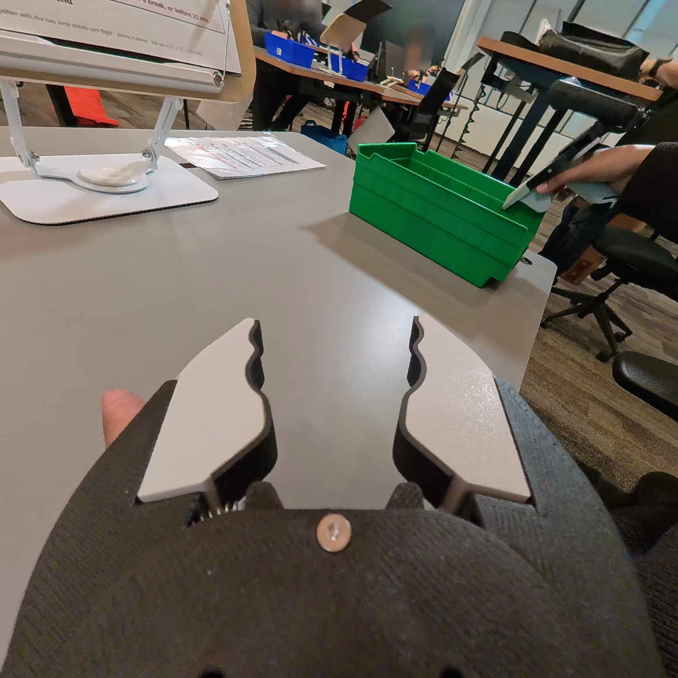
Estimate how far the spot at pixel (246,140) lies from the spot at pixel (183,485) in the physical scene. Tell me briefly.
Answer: ~777 mm
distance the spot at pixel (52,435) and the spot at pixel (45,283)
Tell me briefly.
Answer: Estimated: 152 mm.
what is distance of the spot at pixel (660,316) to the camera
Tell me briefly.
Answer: Depth: 2441 mm.
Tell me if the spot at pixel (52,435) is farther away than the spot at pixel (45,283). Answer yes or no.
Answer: no
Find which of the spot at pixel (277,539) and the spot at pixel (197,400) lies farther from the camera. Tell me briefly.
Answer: The spot at pixel (197,400) is further away.
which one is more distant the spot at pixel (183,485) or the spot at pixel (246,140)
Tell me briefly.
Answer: Probably the spot at pixel (246,140).
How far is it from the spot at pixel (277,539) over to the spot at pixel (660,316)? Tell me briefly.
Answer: Roughly 3666 mm in a straight line.
